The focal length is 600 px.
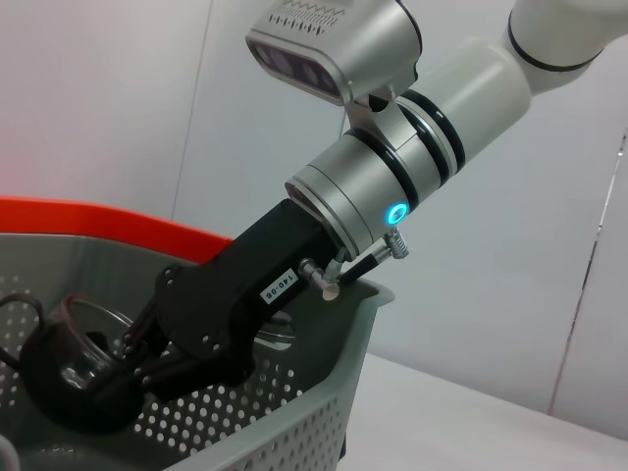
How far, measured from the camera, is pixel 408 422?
2.179ft

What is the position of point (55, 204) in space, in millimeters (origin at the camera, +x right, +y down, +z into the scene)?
(-175, -24, 418)

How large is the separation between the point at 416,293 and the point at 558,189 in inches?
9.54

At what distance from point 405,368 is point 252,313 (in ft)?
1.90

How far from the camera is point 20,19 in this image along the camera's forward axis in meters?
0.41

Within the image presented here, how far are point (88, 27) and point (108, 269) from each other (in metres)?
0.19

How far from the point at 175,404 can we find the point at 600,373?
2.004ft

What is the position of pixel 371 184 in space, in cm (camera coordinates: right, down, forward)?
(3.4, -2.9, 32.0)

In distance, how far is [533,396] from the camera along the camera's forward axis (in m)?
0.84

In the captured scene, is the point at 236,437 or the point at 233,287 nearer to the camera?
the point at 236,437

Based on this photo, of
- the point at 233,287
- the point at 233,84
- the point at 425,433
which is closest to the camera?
the point at 233,287

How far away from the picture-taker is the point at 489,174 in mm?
842

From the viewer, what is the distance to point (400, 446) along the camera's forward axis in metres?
0.60

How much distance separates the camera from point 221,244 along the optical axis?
0.42 m

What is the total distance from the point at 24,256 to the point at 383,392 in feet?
1.56

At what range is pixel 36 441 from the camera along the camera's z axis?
0.44 metres

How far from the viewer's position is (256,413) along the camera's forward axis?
1.338ft

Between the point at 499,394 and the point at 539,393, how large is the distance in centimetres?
5.2

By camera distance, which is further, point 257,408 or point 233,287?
point 257,408

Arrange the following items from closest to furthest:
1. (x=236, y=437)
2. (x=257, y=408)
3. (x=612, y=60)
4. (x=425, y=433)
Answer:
(x=236, y=437) → (x=257, y=408) → (x=425, y=433) → (x=612, y=60)

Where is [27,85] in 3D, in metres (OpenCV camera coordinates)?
(-0.197, -0.108, 0.426)

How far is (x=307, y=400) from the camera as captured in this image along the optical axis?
257 millimetres

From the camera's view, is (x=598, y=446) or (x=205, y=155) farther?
(x=205, y=155)
